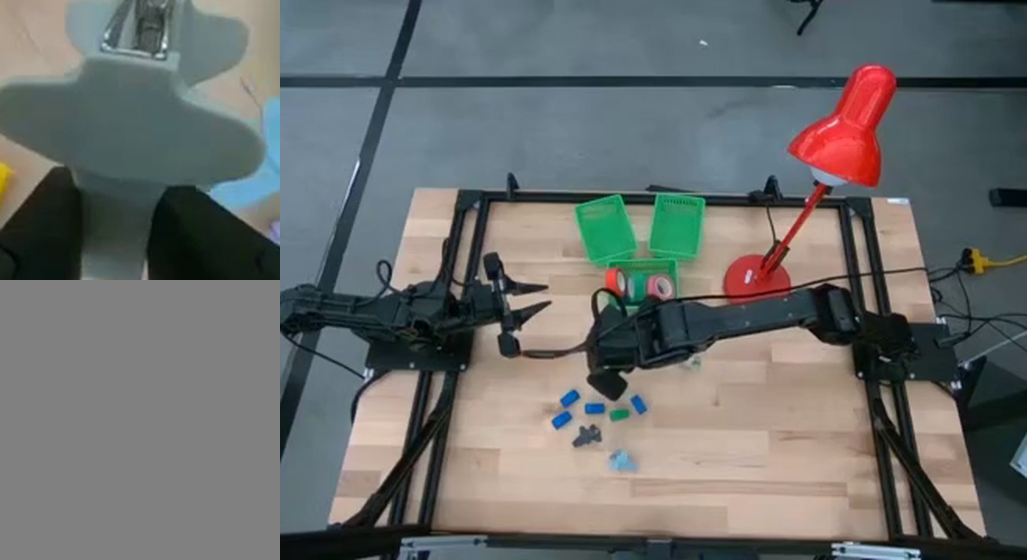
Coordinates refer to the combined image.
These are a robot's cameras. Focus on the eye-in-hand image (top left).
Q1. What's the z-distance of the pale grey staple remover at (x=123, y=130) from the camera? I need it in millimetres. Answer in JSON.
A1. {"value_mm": 86}

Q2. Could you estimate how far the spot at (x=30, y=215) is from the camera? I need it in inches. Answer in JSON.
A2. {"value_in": 3.3}

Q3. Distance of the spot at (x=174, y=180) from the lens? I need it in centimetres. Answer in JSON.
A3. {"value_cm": 9.1}

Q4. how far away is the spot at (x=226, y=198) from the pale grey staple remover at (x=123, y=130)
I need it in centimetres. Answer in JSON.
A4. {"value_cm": 15.4}

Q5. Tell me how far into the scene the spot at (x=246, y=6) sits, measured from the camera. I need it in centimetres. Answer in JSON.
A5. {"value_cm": 26.2}

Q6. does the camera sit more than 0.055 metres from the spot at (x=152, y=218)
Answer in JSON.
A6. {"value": true}

